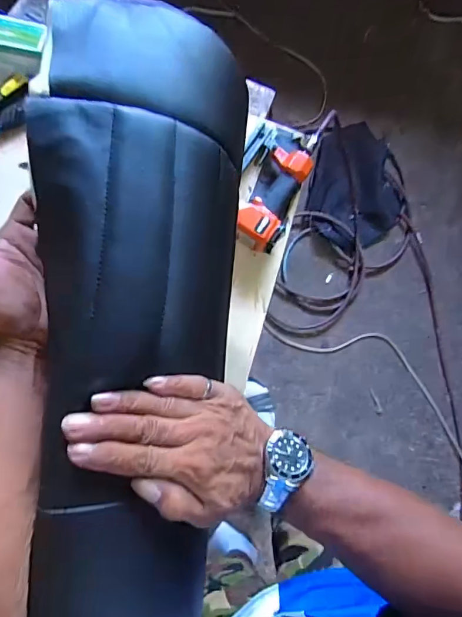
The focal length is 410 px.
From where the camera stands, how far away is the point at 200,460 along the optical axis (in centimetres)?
30.1

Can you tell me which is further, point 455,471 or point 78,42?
point 455,471

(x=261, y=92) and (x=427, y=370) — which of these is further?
(x=427, y=370)

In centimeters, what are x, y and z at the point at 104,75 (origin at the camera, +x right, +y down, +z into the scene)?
(-9.2, -17.0, 30.1)

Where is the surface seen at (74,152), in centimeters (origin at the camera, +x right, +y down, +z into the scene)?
(-11.2, -11.2, 29.8)

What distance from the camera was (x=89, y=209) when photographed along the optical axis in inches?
11.66

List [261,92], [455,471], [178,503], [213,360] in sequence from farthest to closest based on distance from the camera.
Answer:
[455,471], [261,92], [213,360], [178,503]

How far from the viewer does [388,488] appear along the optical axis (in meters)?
0.338

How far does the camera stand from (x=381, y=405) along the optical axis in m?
1.240

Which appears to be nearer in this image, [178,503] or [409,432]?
[178,503]

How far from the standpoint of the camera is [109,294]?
29.9cm

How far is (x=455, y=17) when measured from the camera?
1.409 metres

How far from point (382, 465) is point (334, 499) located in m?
1.016

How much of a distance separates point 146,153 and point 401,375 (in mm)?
1148

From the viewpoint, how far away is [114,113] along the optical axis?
0.304 meters

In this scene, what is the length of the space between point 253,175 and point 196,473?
0.600 m

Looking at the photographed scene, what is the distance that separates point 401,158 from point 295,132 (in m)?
0.807

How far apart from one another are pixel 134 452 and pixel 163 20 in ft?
1.118

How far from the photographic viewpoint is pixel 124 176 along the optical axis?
305mm

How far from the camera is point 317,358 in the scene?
1248mm

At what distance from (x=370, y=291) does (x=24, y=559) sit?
115.7 cm

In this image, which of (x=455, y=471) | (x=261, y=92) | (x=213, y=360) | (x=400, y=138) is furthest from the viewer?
(x=400, y=138)

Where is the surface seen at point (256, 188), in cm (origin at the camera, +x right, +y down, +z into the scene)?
(4.8, -22.7, 78.0)
